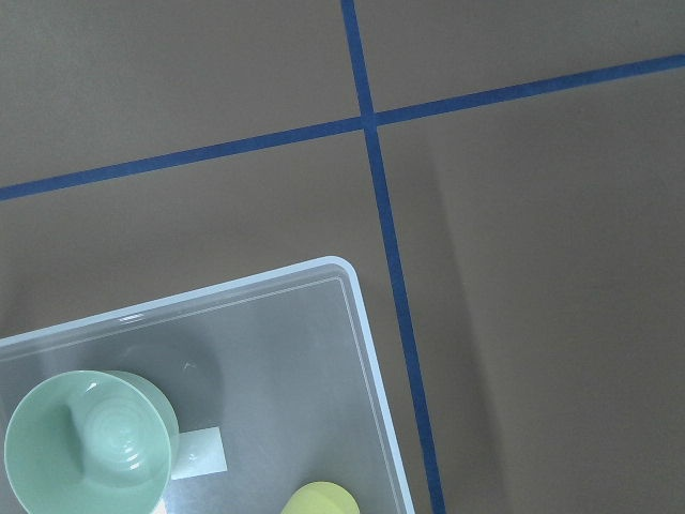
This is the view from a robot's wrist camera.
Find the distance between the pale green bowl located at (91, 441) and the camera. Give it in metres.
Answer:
About 0.383 metres.
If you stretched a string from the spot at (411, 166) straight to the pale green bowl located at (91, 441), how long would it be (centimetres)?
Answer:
About 32.4 centimetres.
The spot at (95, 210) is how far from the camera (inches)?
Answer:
About 15.3 inches.
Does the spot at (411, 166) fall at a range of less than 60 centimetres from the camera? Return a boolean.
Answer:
True
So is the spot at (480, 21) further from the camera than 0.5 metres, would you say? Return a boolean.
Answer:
False
